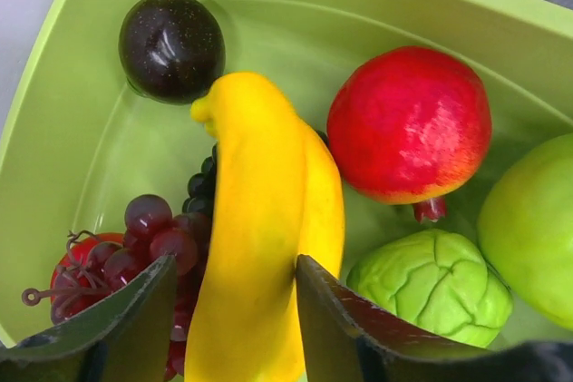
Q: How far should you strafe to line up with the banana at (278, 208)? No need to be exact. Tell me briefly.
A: Best guess: 16 mm right.
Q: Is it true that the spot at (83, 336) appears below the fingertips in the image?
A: Yes.
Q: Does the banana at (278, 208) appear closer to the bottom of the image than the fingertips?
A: No.
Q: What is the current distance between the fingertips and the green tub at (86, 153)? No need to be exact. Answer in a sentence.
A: It measures 187 mm.
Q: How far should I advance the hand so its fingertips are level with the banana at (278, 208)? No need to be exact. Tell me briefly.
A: Roughly 11 mm ahead of the tips.
